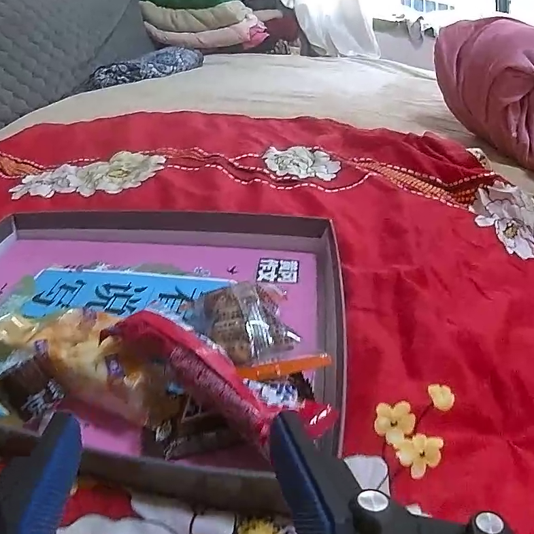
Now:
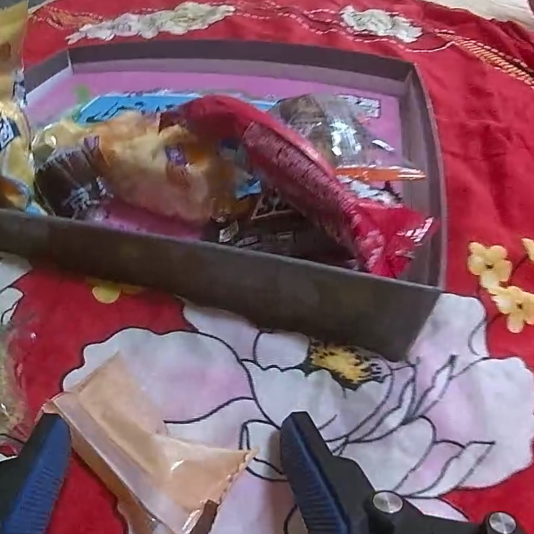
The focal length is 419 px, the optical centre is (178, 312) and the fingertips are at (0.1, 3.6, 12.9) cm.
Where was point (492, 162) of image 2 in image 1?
[401, 314]
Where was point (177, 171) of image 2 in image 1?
[117, 384]
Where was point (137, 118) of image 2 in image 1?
[79, 318]
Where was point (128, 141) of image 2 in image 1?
[73, 346]
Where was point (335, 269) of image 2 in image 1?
[249, 473]
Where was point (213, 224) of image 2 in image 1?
[149, 430]
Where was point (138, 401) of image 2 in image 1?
out of view
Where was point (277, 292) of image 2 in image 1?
[204, 487]
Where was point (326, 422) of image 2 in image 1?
out of view
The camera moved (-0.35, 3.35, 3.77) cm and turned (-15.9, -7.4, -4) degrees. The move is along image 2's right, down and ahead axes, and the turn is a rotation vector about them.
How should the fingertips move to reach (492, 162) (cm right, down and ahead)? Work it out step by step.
Match in image 1: (401, 314)
Lens distortion: too large to triangulate
Estimated depth: about 18.0 cm
Right of the camera: about 18.2 cm
Down from the camera: about -8.7 cm
Offset = (right, down, depth) - fingertips = (18.2, -8.7, 18.0) - (0.1, 3.6, 12.9) = (18.1, -12.3, 5.1) cm
Would the fingertips close on that exact spot? no
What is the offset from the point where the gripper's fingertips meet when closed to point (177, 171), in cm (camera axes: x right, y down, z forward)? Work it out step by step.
Match in image 1: (117, 384)
Lens distortion: too large to triangulate
Estimated depth: about 15.9 cm
Right of the camera: about 0.0 cm
Down from the camera: about -5.6 cm
Offset = (right, down, depth) - fingertips = (0.0, -5.6, 15.9) - (0.1, 3.6, 12.9) = (-0.1, -9.2, 3.0) cm
Would the fingertips close on that exact spot? no
